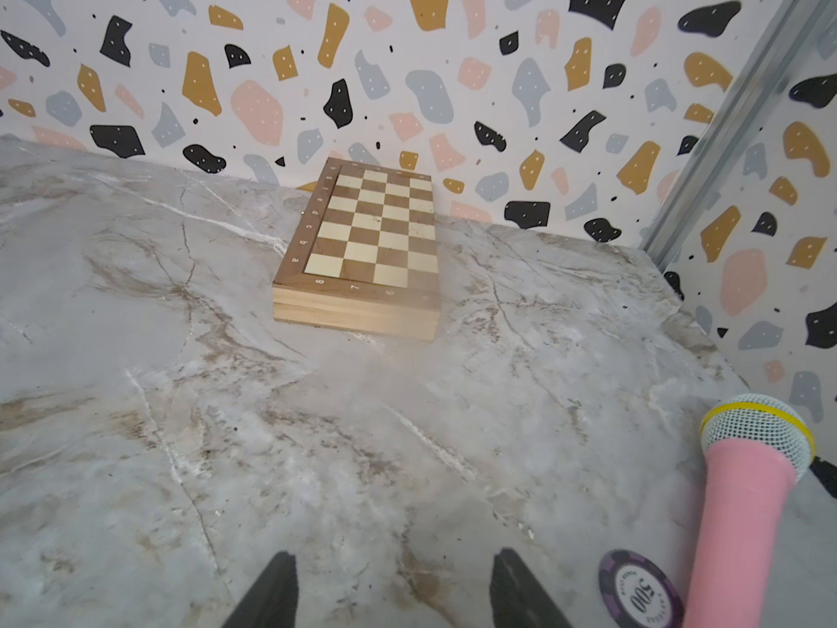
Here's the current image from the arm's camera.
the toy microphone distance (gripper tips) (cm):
23.7
